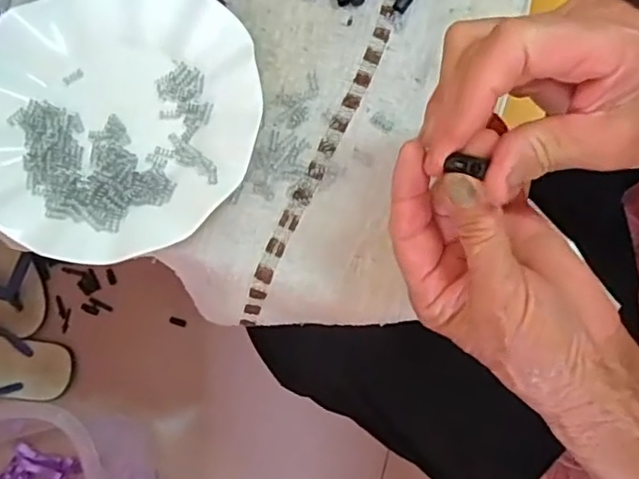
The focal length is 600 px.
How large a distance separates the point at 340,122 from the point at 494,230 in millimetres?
151

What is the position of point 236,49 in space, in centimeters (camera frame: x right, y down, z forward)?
(-5.2, -11.9, 37.2)

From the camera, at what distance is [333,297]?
36.4 cm

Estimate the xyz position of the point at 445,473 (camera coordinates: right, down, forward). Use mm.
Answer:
(91, 168, 445)

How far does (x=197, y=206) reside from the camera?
1.162 feet

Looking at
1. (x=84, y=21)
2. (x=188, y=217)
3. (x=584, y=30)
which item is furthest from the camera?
(x=84, y=21)

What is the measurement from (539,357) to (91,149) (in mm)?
287

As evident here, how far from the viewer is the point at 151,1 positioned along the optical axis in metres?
0.383

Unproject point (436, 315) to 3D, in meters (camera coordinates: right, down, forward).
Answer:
(0.056, 0.037, 0.294)

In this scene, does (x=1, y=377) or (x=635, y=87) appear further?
(x=1, y=377)

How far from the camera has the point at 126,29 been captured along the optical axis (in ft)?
1.272

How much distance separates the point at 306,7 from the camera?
39.6 centimetres

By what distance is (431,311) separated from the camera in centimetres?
29.4

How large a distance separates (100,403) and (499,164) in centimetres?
79.7

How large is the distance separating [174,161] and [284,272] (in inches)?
3.82

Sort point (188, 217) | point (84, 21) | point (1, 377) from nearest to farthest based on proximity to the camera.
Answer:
1. point (188, 217)
2. point (84, 21)
3. point (1, 377)

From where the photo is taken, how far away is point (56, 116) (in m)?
0.383

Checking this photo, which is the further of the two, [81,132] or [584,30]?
[81,132]

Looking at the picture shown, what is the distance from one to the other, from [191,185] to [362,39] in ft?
0.480

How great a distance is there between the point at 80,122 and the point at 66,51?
49 mm

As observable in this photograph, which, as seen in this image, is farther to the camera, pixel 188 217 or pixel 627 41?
pixel 188 217

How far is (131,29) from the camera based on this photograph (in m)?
0.388

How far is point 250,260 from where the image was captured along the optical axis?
368 mm
